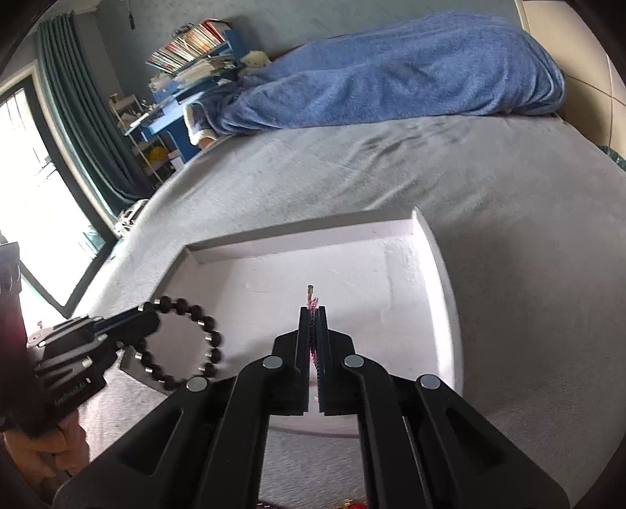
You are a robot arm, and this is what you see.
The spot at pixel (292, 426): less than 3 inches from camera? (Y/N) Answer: N
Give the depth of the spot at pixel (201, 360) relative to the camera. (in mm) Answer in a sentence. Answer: The camera is separated from the spot at pixel (201, 360) by 200 millimeters.
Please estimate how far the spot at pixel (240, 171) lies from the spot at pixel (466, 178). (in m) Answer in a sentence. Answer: The real-world distance between the spot at pixel (240, 171) and the spot at pixel (466, 178) is approximately 0.477 meters.
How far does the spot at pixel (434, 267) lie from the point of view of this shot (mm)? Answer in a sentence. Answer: The distance from the camera to the spot at pixel (434, 267) is 166 millimeters.
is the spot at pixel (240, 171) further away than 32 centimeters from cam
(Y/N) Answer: Y
